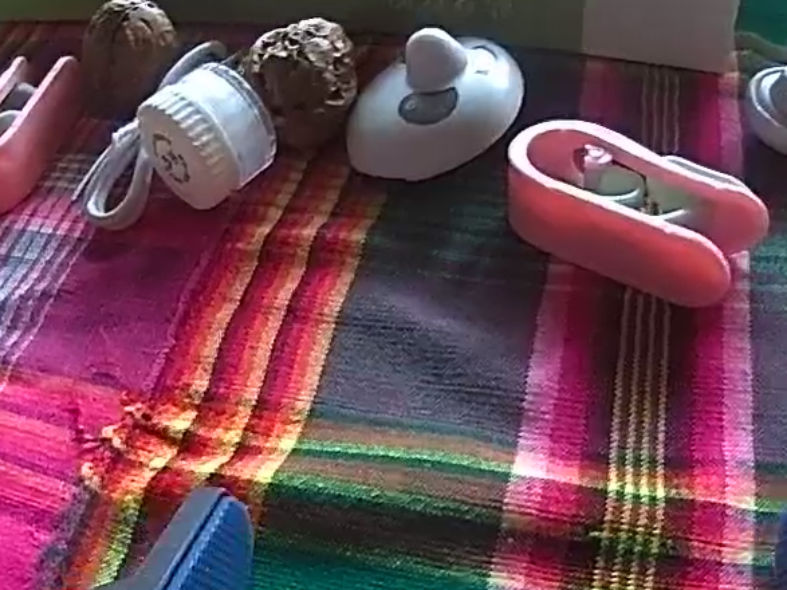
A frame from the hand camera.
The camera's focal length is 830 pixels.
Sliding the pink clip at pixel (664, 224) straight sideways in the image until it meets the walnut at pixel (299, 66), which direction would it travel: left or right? left
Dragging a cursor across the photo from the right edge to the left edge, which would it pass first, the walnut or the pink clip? the pink clip
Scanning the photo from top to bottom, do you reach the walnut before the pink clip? yes
